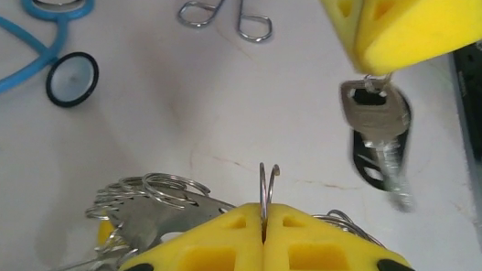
I'm curious how wide the stethoscope chestpiece at pixel (72, 77) is. About 1.8in
If I'm looking through this camera, how far away is the stethoscope chestpiece at pixel (72, 77)? About 11.4in
